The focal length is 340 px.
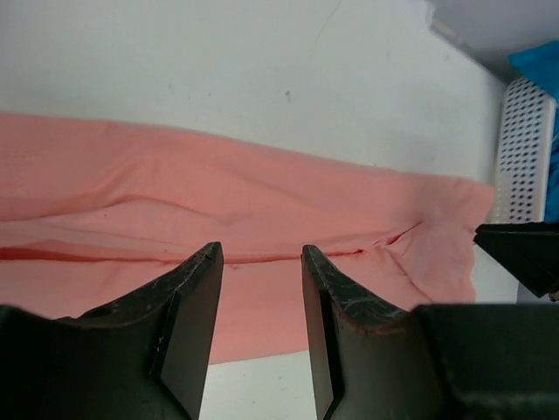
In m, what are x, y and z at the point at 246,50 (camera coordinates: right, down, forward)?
(-0.026, -0.161, 0.337)

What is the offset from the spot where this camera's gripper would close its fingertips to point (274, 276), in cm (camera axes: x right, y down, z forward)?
(0.7, 4.9, 21.1)

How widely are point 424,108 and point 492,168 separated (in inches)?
8.31

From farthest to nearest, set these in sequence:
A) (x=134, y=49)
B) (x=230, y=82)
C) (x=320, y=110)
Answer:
(x=320, y=110), (x=230, y=82), (x=134, y=49)

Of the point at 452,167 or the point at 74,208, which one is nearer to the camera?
the point at 74,208

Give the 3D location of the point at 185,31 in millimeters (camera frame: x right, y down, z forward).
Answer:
(-78, -162, 305)

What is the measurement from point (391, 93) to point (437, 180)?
152 millimetres

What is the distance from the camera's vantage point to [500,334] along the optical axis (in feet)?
0.107

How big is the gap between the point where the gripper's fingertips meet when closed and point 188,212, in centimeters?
18.0

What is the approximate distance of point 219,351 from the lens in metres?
0.328

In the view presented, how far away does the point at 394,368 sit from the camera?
0.043 meters

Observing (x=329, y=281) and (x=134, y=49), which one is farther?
(x=134, y=49)

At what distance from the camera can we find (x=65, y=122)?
0.852 ft

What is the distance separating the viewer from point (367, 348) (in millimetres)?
47

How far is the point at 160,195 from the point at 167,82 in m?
0.099

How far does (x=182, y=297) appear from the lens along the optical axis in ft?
0.290

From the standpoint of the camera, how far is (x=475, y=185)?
52.8 cm

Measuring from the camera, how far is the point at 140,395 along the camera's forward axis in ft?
0.222

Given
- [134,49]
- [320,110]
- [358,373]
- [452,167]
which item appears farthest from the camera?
[452,167]

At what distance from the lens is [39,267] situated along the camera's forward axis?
0.253 meters

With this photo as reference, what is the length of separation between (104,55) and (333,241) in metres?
0.291

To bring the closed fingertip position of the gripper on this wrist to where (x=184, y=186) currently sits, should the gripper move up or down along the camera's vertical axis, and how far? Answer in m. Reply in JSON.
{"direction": "up", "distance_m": 0.041}

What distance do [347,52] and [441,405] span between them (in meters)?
0.434

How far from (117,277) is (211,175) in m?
0.121

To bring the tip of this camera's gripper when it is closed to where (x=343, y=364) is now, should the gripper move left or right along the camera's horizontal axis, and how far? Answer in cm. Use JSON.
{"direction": "right", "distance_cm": 1.7}

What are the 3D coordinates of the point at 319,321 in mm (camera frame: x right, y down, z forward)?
(12, 28, 88)

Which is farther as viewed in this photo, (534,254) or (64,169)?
(534,254)
